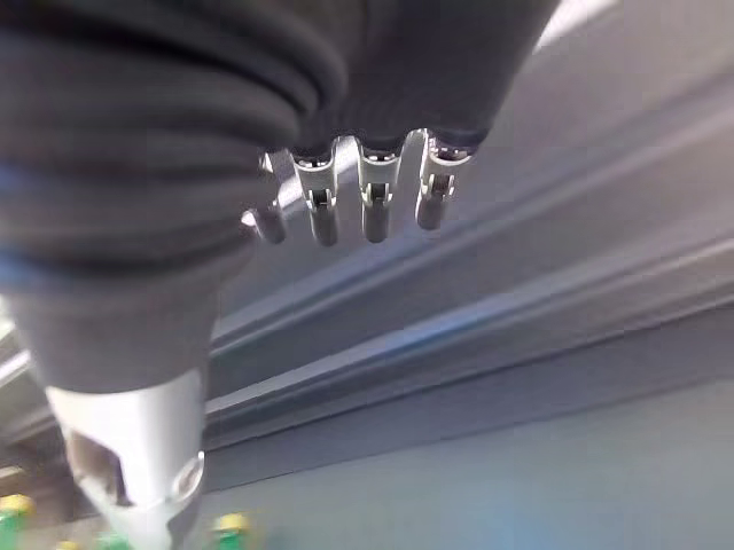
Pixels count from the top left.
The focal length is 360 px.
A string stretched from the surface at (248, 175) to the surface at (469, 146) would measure 7.5 centimetres.
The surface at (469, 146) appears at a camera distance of 11.1 centimetres.
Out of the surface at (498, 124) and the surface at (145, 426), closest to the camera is the surface at (145, 426).
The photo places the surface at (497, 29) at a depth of 6.4 centimetres.
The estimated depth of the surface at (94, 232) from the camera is 5.5 centimetres.
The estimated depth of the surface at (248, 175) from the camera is 6.6 centimetres.
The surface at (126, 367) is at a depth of 6.2 centimetres.
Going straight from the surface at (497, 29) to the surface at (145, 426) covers 9.7 centimetres.
